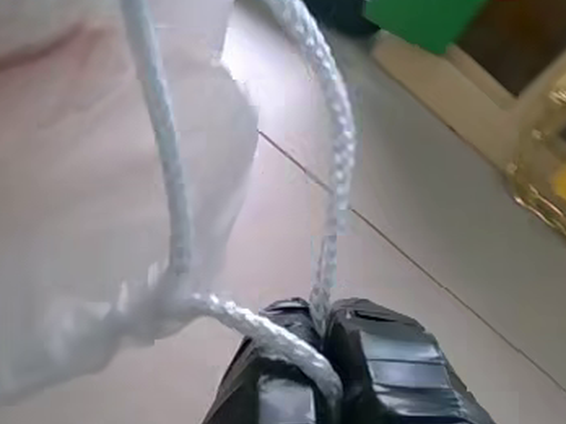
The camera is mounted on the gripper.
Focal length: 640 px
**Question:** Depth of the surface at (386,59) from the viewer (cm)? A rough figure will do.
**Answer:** roughly 34 cm

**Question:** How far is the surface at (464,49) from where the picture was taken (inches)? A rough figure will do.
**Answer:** roughly 13 in

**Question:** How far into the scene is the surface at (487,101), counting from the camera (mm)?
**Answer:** roughly 335 mm

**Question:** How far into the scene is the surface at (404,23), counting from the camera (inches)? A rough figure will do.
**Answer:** roughly 12 in

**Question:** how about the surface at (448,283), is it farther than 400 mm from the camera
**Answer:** no

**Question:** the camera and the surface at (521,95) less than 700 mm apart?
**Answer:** yes

